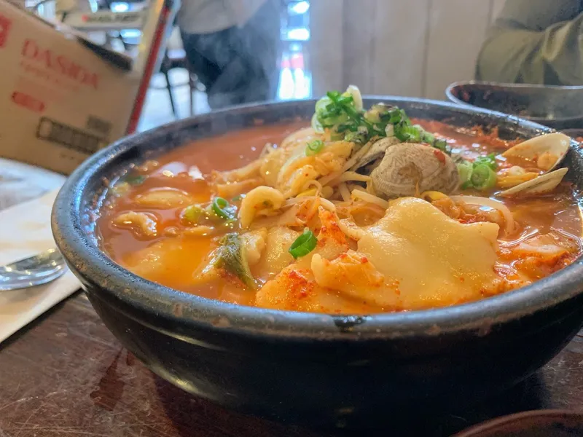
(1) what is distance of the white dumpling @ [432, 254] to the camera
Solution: around 26.1 cm
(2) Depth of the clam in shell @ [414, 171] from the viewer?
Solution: around 30.9 cm
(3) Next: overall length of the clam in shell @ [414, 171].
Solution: around 3.8 cm
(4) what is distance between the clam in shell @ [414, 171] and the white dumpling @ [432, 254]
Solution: around 5.9 cm
